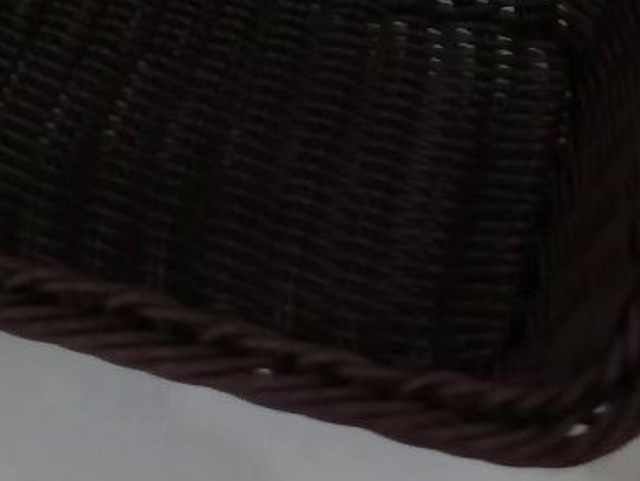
Find the depth of the spot at pixel x=490, y=75. Use centimetres. Leave out the unit.
36.0
What's the depth of the spot at pixel x=270, y=253 in this frame? Use centimetres. Leave out the unit.
33.9
Depth check: which is nearer the camera, the spot at pixel x=106, y=10 or the spot at pixel x=285, y=275?
spot at pixel x=285, y=275
What is the distance between the spot at pixel x=285, y=275 and the spot at pixel x=106, y=419, measured point to point? Use centimetres. Leave out the unit.
7.6
Is the spot at pixel x=374, y=30 more than 70 cm from where the picture was taken? (yes/no)
No.
